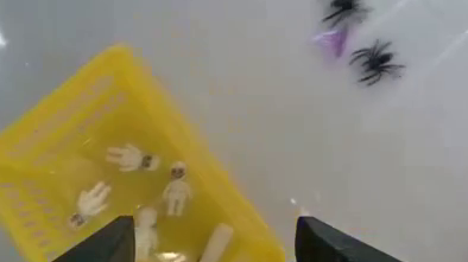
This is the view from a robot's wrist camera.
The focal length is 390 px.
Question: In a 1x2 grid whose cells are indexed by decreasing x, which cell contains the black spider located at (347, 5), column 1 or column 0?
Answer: column 0

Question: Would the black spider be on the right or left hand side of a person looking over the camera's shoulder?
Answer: right

